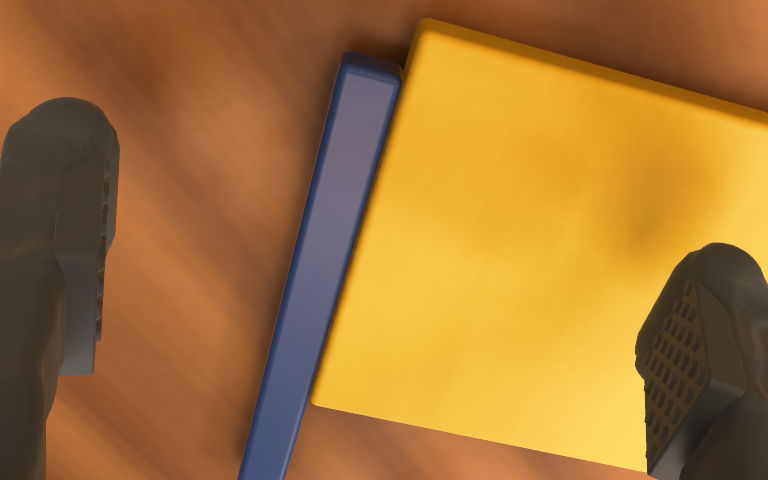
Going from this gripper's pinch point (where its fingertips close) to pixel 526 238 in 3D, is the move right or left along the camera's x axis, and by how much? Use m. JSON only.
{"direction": "right", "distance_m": 0.028}

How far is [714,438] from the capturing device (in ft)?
0.34

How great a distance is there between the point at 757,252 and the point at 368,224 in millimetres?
85

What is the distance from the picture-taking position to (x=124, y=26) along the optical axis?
0.15 m

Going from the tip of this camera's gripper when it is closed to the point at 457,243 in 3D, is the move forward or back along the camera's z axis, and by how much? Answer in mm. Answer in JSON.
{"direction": "forward", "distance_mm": 23}

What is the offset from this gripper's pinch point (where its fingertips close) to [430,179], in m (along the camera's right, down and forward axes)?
(0.007, -0.012, 0.015)

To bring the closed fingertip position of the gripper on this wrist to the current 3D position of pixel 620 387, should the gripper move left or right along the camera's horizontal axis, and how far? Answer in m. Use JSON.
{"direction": "right", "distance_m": 0.056}

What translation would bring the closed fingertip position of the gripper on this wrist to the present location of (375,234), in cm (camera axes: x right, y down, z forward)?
(-0.5, -0.1, 2.2)

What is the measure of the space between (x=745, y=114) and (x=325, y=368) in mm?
109

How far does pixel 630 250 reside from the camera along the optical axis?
159 millimetres

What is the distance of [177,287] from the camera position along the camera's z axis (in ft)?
0.59

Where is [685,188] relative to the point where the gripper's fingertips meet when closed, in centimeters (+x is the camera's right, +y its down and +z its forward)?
(6.0, -1.0, 1.5)

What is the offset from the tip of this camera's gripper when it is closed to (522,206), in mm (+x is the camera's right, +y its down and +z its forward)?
(26, -7, 18)

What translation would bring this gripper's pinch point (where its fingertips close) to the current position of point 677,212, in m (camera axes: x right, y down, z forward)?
(0.059, -0.005, 0.018)

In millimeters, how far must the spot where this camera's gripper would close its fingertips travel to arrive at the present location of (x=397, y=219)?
20

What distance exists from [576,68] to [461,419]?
9.4 centimetres

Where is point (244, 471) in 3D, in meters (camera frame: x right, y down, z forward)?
(-0.039, 0.064, 0.202)

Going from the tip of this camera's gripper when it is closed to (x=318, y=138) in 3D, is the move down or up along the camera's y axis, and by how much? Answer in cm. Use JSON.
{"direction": "up", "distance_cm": 2.2}

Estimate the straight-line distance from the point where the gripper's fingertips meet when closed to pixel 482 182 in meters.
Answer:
0.03

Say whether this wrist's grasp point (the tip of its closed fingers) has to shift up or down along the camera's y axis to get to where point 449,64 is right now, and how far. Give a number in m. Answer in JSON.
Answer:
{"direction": "up", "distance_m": 0.033}
